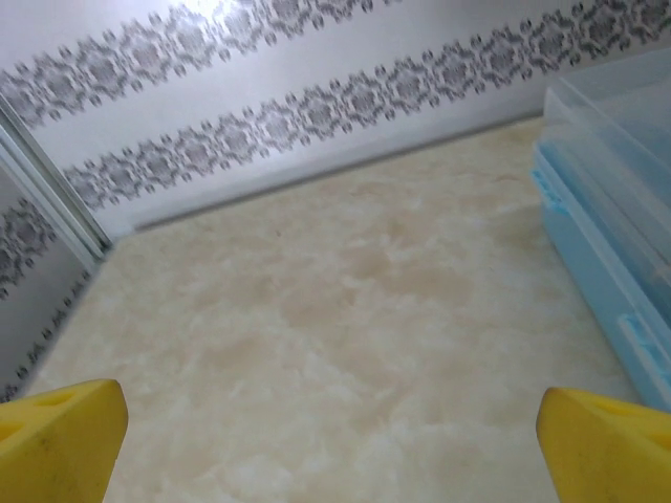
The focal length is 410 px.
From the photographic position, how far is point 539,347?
0.898ft

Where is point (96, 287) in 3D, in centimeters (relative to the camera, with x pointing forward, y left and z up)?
(50.9, 28.8, -4.1)

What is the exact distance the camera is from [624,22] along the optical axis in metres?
0.491

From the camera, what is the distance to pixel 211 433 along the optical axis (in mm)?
298

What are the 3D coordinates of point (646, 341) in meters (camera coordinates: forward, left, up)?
(0.190, -0.148, -0.040)

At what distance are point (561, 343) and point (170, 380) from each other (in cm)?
30.4

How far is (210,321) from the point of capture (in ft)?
1.298

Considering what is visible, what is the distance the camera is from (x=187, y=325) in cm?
40.0

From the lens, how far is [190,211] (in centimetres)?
62.1

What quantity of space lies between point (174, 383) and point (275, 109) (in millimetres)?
360

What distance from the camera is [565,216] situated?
28.9cm

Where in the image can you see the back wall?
[220, 16]

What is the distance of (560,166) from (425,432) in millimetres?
207

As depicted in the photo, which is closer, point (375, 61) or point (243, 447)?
point (243, 447)

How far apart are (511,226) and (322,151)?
11.47 inches

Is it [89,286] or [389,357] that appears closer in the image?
[389,357]

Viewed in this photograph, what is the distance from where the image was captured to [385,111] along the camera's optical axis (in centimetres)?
54.5

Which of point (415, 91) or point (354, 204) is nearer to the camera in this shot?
point (354, 204)
